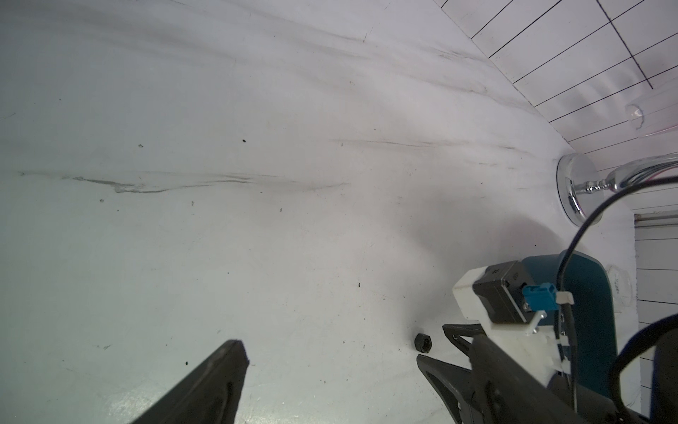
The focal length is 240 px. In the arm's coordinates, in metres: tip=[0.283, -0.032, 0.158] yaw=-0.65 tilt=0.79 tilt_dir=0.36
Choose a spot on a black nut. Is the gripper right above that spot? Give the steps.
Black nut: at (422, 340)
Spot straight below the gripper: (273, 297)
Gap right in the picture ≈ 0.171 m
Gap up in the picture ≈ -0.056 m
Picture right, in the arm's axes = (cos(yaw), sin(yaw)) = (cos(-0.65), sin(-0.65)) = (0.796, -0.605)
Picture up, in the arm's axes = (-sin(yaw), cos(yaw)) = (0.605, 0.796)
Move = gap right × picture right + gap up × picture up = 0.171 × (0.796, -0.605) + (-0.056) × (0.605, 0.796) = (0.102, -0.148) m
Target = tip + move = (0.283, -0.032) + (0.102, -0.148) = (0.385, -0.180) m
Length of the move = √(0.102² + (-0.148)²) = 0.180 m
Lined up (within 0.02 m)? 0.180 ≥ 0.02, so no
